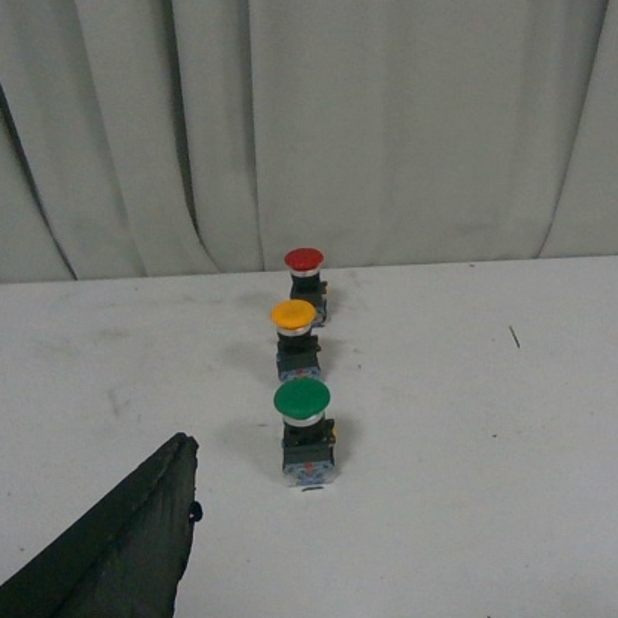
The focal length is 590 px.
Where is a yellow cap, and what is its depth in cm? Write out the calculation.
Pixel: (294, 314)
Edges: (271, 314), (315, 314)
Span in pixels = 315 - 271 = 44 px
Physical span ≈ 3.7 cm
Depth = focal length * physical span / span in pixels = 590 * 3.7 / 44 = 49.6 cm
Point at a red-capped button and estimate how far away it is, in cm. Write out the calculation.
Pixel: (300, 259)
Edges: (284, 259), (323, 259)
Span in pixels = 323 - 284 = 39 px
Physical span ≈ 3.8 cm
Depth = focal length * physical span / span in pixels = 590 * 3.8 / 39 = 57.5 cm
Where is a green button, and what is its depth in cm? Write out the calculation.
Pixel: (300, 398)
Edges: (275, 398), (329, 398)
Span in pixels = 329 - 275 = 54 px
Physical span ≈ 3.6 cm
Depth = focal length * physical span / span in pixels = 590 * 3.6 / 54 = 39.3 cm
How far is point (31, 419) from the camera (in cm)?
50.2
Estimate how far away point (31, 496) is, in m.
0.429
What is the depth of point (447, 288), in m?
0.670
